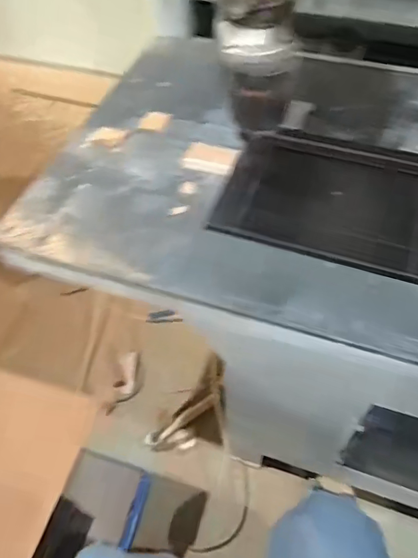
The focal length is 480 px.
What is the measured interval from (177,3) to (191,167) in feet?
1.217

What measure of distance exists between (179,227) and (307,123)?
25.7 cm

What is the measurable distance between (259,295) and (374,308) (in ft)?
0.410

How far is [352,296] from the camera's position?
526 millimetres

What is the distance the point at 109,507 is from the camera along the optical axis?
0.942m

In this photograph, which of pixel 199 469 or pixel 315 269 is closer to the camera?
pixel 315 269

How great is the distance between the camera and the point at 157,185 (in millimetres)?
641

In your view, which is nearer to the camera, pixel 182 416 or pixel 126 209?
pixel 126 209

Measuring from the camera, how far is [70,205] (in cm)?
62.8

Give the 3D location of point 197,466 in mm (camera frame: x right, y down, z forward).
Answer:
(-28, 439, 1161)

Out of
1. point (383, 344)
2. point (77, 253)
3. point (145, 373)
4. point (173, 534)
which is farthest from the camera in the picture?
point (145, 373)

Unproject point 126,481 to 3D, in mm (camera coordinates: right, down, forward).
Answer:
(-160, 391, 963)

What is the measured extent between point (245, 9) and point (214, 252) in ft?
0.889

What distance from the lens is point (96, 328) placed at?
53.30 inches

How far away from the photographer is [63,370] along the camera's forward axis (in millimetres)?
1328

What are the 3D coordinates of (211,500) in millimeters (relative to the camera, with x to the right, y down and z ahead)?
(6, 497, 1119)

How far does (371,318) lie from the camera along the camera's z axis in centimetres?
51.5

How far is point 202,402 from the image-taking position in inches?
45.34

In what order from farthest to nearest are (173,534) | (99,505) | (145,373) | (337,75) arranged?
(145,373) > (173,534) > (99,505) > (337,75)

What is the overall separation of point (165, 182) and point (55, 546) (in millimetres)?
654

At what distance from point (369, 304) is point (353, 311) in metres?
0.019

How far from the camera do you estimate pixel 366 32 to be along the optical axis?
0.927 m

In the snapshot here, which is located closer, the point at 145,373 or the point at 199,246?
the point at 199,246
